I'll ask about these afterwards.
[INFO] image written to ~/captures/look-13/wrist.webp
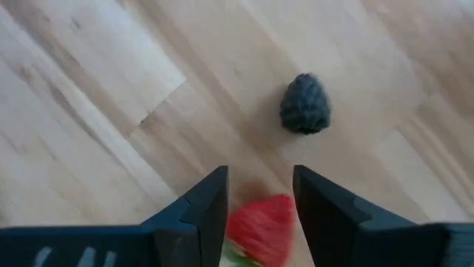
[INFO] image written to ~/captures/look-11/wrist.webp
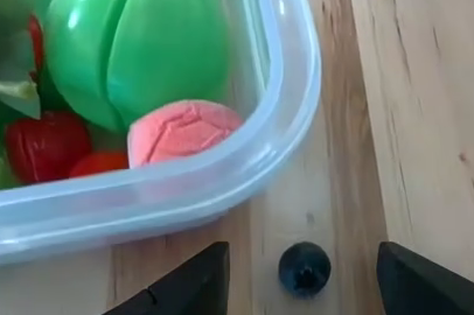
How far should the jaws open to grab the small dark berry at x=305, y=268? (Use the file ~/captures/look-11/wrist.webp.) About 1.6 centimetres.
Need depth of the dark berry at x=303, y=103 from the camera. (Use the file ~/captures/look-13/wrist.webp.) Around 10.3 centimetres.
